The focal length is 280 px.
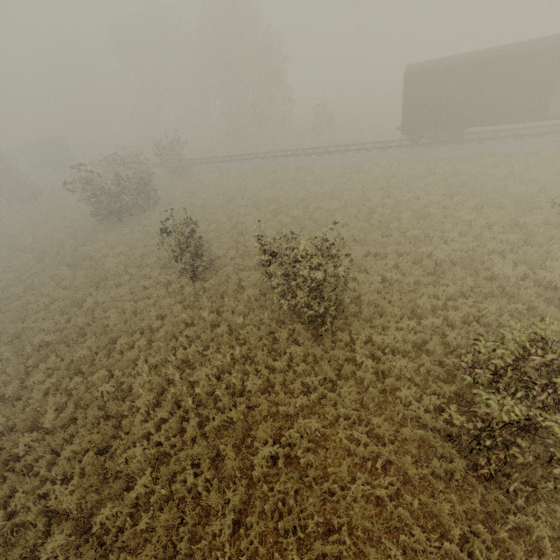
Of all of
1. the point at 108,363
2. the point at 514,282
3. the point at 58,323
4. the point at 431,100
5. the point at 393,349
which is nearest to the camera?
the point at 393,349

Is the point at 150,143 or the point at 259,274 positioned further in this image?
the point at 150,143

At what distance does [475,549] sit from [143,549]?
22.4 feet

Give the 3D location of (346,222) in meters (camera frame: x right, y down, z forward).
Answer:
(3.66, -3.17, 15.50)

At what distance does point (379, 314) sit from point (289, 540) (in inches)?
272

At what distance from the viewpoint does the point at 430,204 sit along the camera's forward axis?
1495cm

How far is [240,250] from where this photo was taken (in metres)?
15.1

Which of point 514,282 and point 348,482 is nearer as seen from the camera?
point 348,482

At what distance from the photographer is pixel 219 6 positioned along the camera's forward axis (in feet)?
106

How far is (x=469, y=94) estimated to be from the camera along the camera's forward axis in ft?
56.8

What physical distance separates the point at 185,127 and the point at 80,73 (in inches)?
1099

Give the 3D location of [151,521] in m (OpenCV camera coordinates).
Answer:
(-3.00, 5.64, 6.55)

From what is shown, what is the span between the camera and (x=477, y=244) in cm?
1098

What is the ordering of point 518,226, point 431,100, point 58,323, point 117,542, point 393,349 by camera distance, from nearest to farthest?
1. point 117,542
2. point 393,349
3. point 518,226
4. point 58,323
5. point 431,100

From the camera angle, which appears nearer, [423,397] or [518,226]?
[423,397]

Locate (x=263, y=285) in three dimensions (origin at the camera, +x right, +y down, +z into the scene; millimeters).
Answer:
(-687, 241, 11875)
